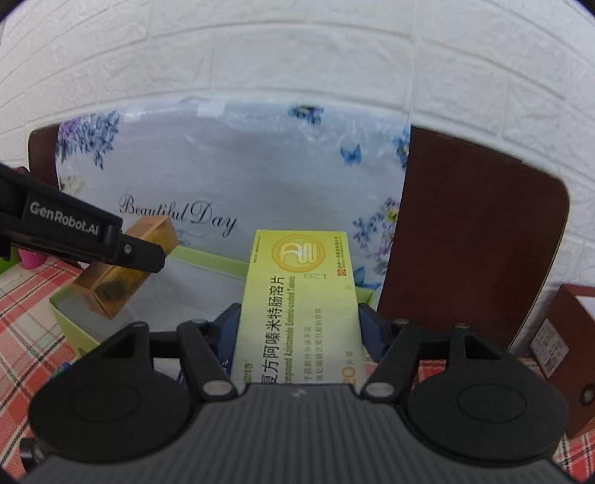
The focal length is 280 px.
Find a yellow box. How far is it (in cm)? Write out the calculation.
Pixel: (297, 298)
Opposite edges: (241, 307), (357, 307)
Apparent size = 357 - 241 = 116 px
Physical size ≈ 5.9 cm
Depth = focal length × physical size / apparent size = 280 × 5.9 / 116 = 14.2 cm
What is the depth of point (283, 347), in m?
0.12
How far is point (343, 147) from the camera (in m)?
0.23
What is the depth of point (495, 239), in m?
0.23
